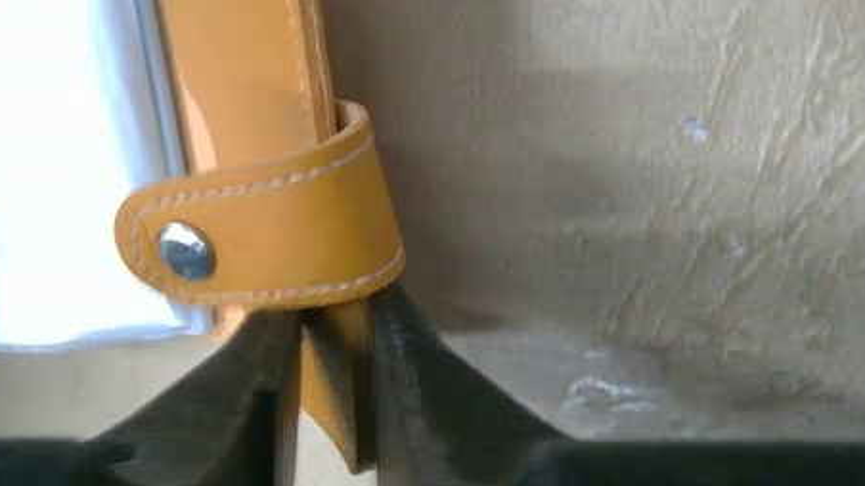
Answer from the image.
Which side of the fingers is the orange-tan fold-over card holder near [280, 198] on, and how far over? 0.7 cm to the left
